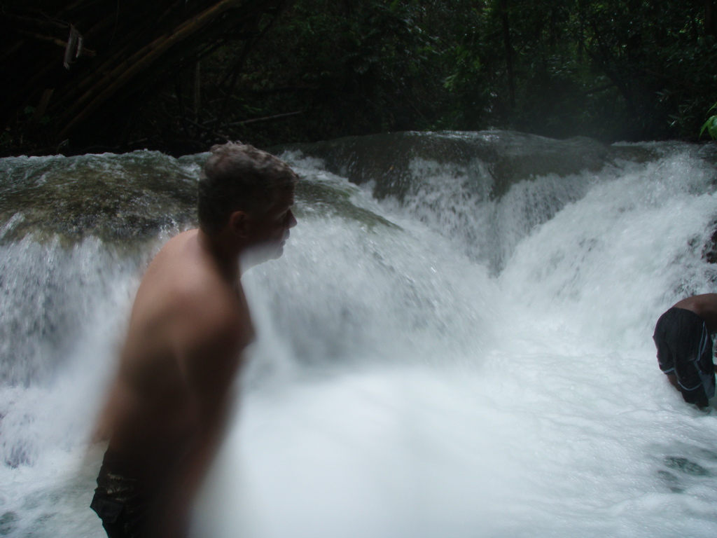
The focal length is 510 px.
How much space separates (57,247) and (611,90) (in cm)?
770

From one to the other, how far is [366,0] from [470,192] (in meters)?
5.23

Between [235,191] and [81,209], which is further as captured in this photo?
[81,209]

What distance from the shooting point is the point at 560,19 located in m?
7.53

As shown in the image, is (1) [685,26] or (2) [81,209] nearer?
(2) [81,209]

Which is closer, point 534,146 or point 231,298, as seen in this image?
point 231,298

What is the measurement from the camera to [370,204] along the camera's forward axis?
545cm

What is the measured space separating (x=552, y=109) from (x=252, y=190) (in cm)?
799

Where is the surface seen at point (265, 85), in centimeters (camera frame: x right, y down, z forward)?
(-158, -314, 873)

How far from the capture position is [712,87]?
5.73 meters

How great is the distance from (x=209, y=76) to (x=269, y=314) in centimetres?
688

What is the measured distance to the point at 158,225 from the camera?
319 cm

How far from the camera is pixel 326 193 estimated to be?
5.02 metres

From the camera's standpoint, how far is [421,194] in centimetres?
547

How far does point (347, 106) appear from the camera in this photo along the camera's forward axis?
8430mm

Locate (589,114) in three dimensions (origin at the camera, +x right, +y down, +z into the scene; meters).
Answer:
(3.52, -2.35, 7.80)

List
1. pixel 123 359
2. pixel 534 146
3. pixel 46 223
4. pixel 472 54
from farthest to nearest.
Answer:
pixel 472 54 → pixel 534 146 → pixel 46 223 → pixel 123 359

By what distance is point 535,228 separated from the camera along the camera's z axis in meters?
5.20

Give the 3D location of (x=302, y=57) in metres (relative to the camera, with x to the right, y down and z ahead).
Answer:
(-0.95, -3.59, 8.70)

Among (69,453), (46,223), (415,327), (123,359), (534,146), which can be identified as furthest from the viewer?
(534,146)

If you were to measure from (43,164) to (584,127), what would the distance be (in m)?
7.23

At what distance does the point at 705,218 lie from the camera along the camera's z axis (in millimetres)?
3930

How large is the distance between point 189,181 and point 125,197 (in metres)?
0.84
